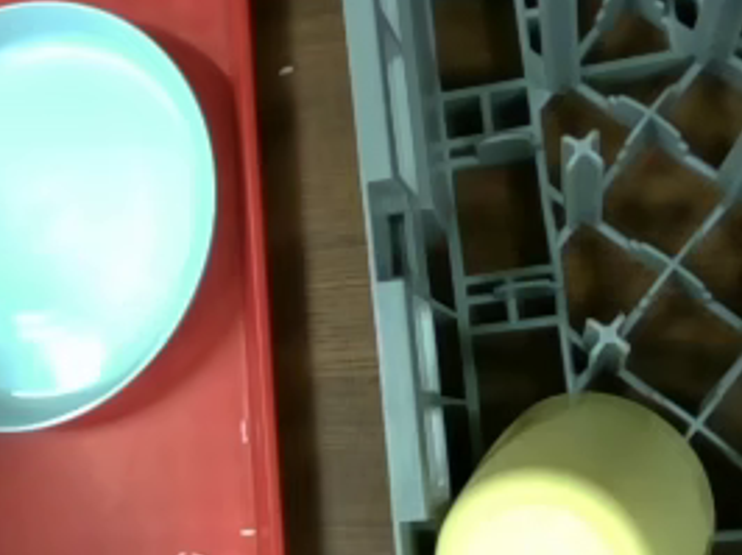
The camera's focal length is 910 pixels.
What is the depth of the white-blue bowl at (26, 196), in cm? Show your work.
Real span ≈ 18.4 cm
Edge pixels: (26, 4), (26, 428)
Span in pixels = 428 − 4 = 424 px
Depth = focal length × real span / span in pixels = 910 × 18.4 / 424 = 39.5 cm
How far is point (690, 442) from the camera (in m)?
0.309
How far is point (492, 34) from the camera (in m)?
0.353
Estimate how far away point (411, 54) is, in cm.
28.6
